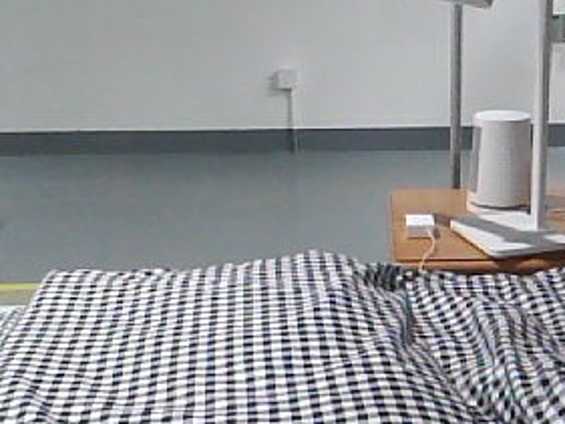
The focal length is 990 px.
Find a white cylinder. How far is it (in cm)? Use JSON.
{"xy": [501, 131], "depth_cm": 192.4}
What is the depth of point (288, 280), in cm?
134.4
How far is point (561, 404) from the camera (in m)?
0.99
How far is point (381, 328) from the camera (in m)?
1.19
